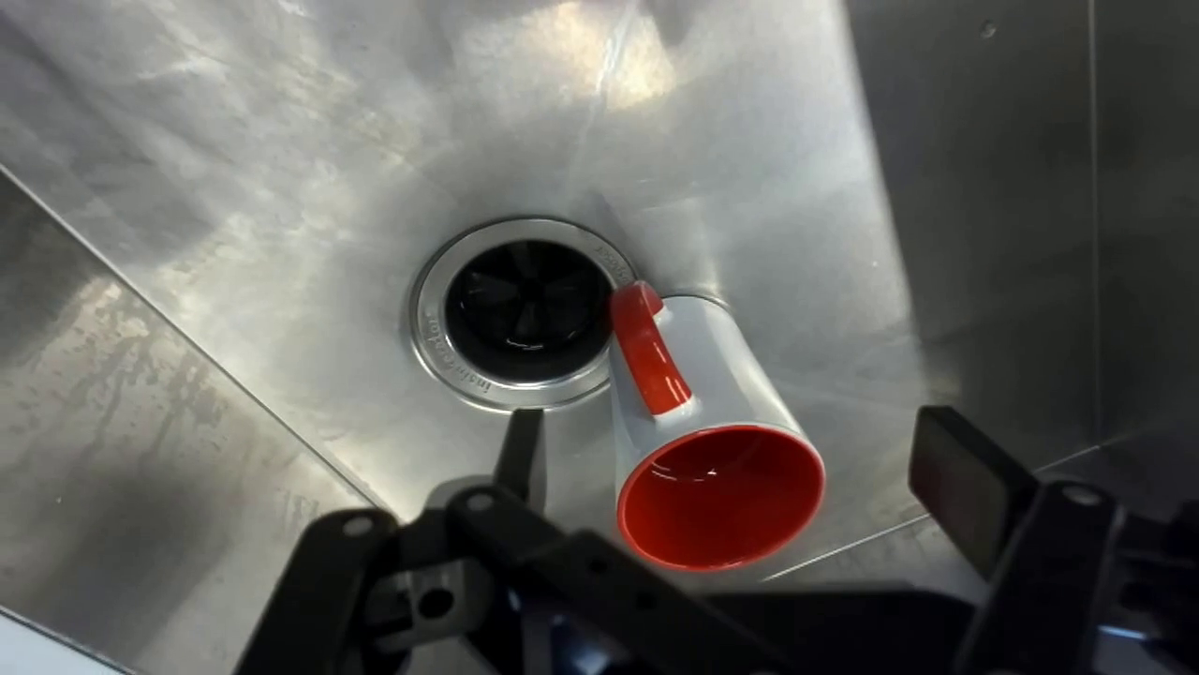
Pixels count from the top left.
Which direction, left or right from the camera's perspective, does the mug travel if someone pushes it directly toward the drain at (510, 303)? left
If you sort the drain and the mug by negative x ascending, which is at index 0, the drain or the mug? the mug
